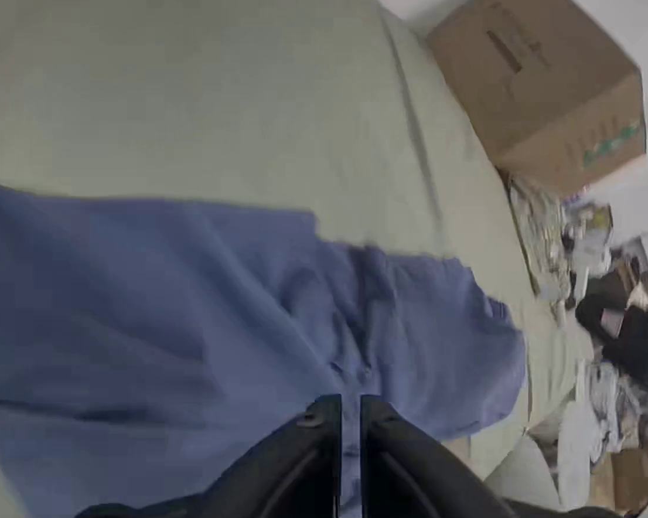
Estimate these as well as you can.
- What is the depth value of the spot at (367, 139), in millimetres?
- 376 mm
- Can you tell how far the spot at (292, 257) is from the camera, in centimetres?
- 23 cm
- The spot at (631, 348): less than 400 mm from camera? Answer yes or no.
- yes
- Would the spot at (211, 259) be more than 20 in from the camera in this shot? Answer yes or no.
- no
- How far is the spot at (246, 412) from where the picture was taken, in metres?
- 0.17 m
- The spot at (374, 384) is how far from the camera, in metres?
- 0.23 m
